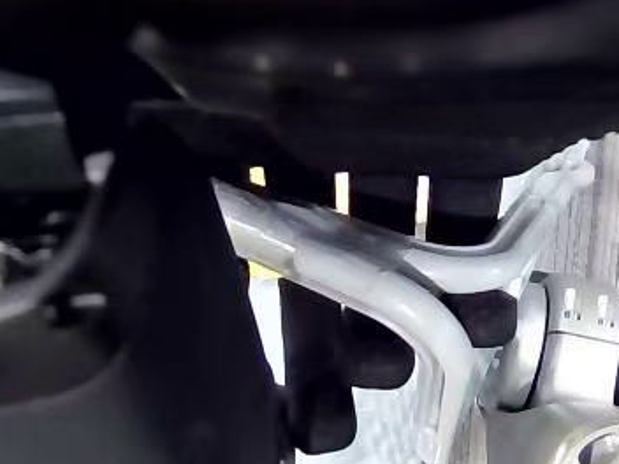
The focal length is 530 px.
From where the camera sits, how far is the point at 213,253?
66 millimetres

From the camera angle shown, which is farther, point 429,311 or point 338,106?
point 429,311

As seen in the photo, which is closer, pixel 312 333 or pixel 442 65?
pixel 442 65

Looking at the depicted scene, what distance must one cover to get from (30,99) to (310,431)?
3.26 inches

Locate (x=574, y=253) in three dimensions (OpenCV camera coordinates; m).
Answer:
(0.314, 0.026, 0.591)

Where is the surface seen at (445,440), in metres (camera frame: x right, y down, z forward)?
(0.032, 0.050, 0.121)

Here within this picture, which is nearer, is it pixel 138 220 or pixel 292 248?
pixel 138 220

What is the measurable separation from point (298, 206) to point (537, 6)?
0.210 ft

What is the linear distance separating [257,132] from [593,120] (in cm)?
3.9

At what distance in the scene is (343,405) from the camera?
113 mm

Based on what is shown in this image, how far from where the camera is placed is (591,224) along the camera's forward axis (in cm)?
58.2

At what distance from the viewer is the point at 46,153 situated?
0.05 metres

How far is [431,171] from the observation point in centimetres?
7.6

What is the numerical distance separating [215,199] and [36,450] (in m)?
0.03

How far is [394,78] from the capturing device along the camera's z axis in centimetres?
4.8

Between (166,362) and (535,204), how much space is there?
75 mm

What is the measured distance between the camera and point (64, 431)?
0.05m

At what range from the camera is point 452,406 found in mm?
104

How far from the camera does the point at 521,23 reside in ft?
0.14

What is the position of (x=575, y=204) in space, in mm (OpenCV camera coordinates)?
(313, -33, 588)

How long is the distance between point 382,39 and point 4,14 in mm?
30
